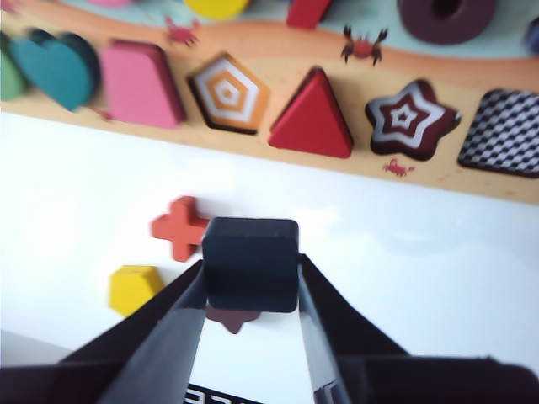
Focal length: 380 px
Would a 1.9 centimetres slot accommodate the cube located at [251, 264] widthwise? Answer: No
